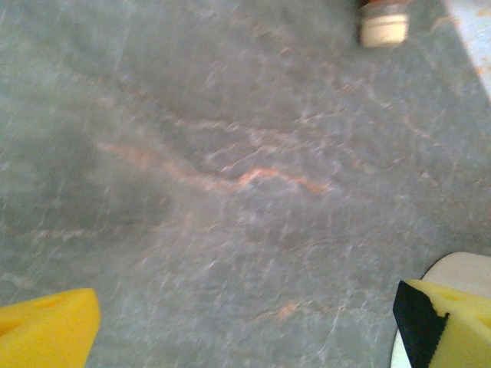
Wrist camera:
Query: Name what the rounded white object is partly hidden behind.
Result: The right gripper finger
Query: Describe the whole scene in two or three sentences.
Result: A grey, stone-patterned surface with orange and pale veins fills most of the view. Yellow gripper fingers show at the lower left and lower right, with part of a rounded white object behind the right one. A small brown and cream object is partly visible at the top right.
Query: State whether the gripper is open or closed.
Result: Open
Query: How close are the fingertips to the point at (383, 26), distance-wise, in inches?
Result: Around 9.2 inches to the point at (383, 26).
